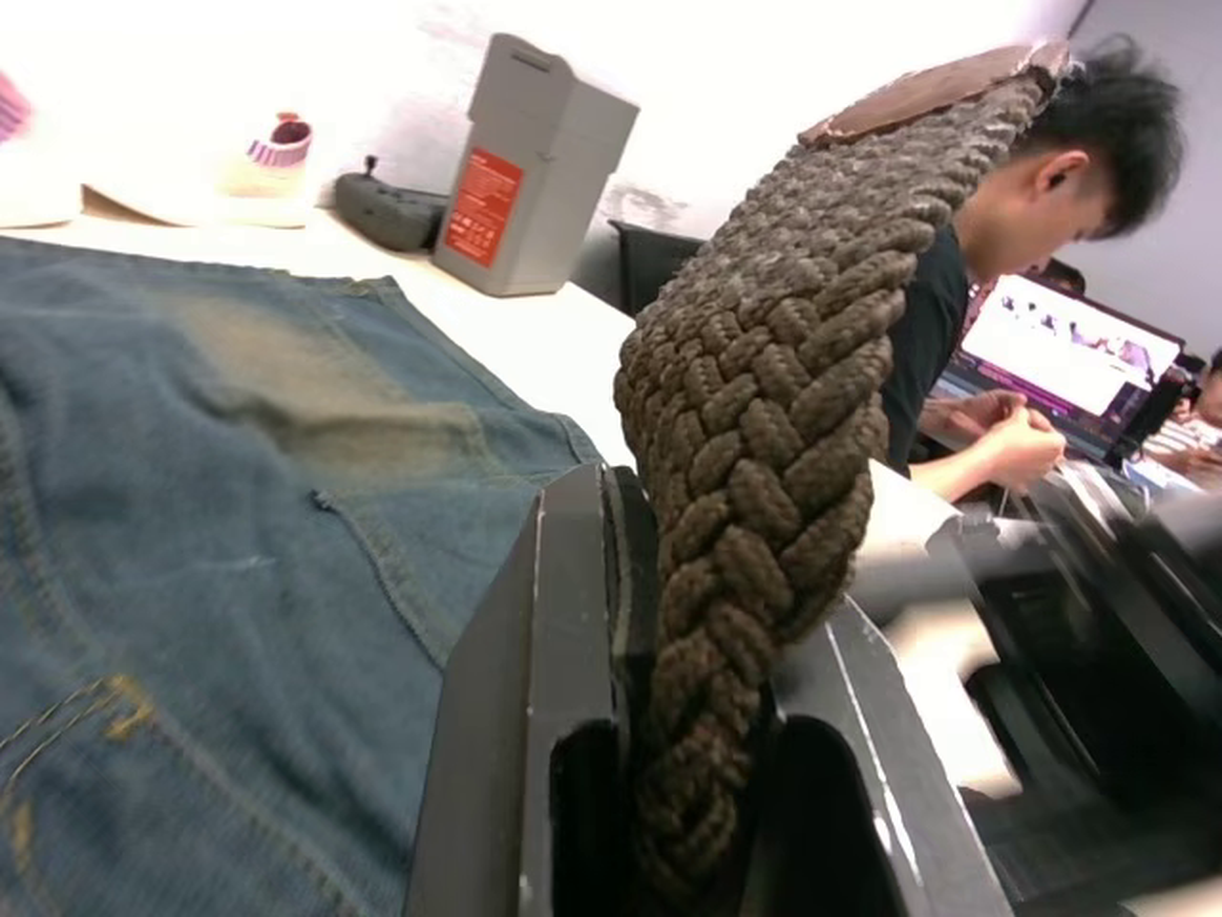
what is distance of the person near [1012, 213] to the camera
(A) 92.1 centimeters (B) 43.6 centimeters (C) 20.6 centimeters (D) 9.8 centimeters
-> A
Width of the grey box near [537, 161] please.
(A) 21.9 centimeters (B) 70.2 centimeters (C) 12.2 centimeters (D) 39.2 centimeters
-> C
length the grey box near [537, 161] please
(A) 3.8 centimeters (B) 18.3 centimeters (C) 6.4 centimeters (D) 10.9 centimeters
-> B
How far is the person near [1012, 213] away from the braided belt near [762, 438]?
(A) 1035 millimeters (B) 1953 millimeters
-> A
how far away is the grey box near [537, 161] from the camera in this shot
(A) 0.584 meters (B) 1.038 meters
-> A
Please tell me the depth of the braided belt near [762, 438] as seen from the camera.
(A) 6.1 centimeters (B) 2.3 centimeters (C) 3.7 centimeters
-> A
